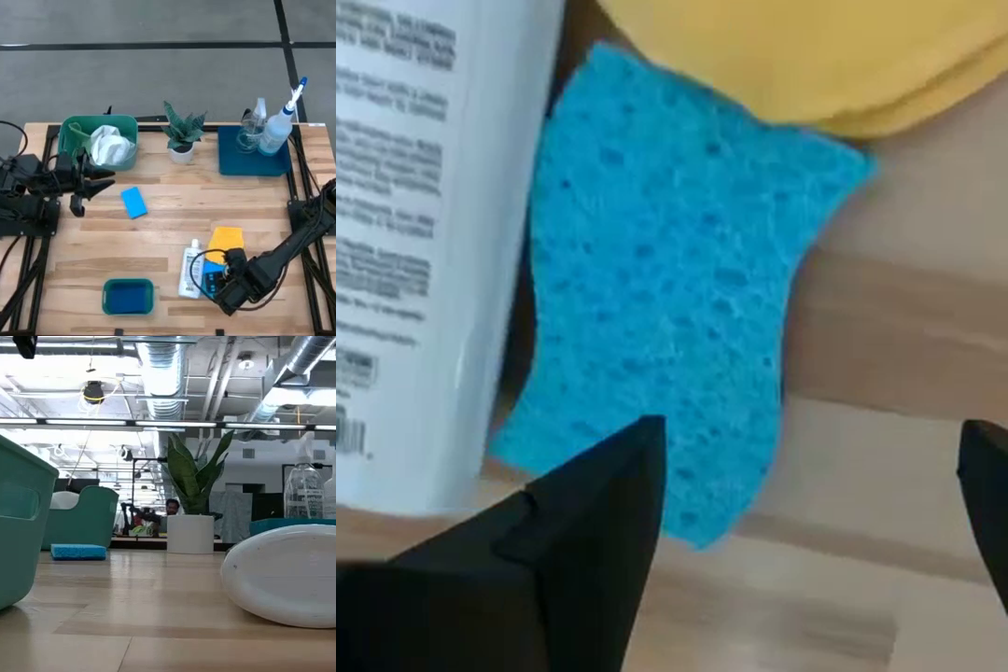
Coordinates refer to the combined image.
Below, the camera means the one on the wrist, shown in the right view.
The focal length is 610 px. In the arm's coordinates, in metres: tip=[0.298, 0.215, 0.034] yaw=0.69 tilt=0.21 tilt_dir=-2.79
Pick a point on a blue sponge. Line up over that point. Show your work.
Blue sponge: pixel (660, 300)
Spot straight below the gripper: (837, 362)
Error right in the image ≈ -0.039 m
Error up in the image ≈ 0.019 m
Image right, in the arm's axes = (cos(yaw), sin(yaw)) = (cos(0.69), sin(0.69)) = (0.771, 0.637)
Image up, in the arm's axes = (-sin(yaw), cos(yaw)) = (-0.637, 0.771)
Move = error right × image right + error up × image up = -0.039 × (0.771, 0.637) + 0.019 × (-0.637, 0.771) = (-0.042, -0.010) m
Target = tip + move = (0.298, 0.215) + (-0.042, -0.010) = (0.256, 0.205) m
Length of the move = √((-0.042)² + (-0.010)²) = 0.043 m
Lined up already (within 0.02 m)? 0.043 ≥ 0.02, so no
